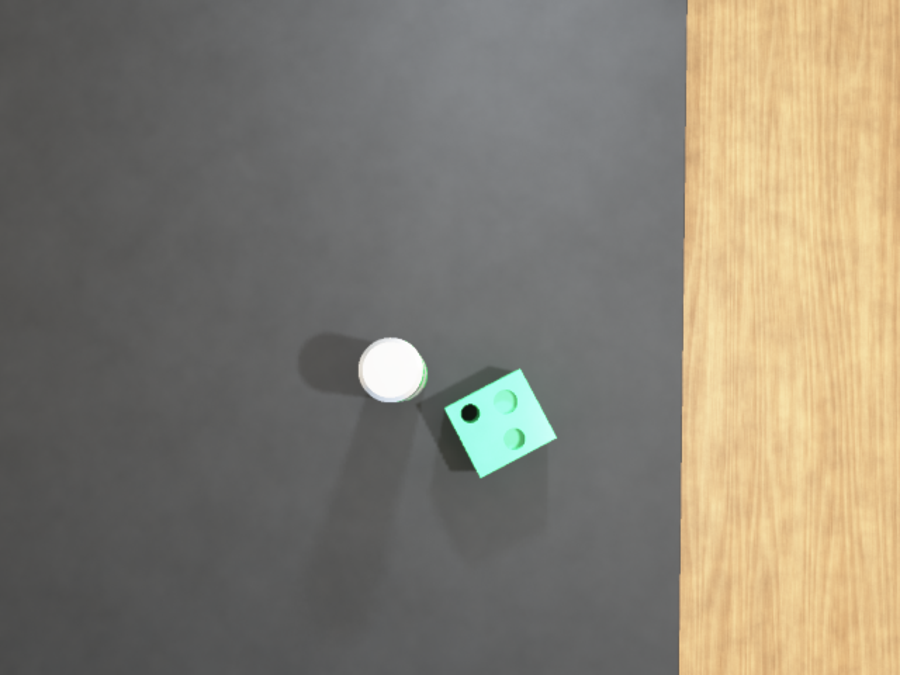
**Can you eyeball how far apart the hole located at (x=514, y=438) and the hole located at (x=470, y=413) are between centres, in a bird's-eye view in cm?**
approx. 4.6 cm

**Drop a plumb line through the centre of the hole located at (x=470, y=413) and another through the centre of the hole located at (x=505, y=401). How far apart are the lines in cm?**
approx. 3.4 cm

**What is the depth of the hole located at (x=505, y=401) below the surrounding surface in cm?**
approx. 0.7 cm

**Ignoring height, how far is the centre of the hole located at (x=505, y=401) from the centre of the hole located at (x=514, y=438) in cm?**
approx. 3.5 cm

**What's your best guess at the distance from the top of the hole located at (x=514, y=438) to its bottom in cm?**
approx. 1.1 cm

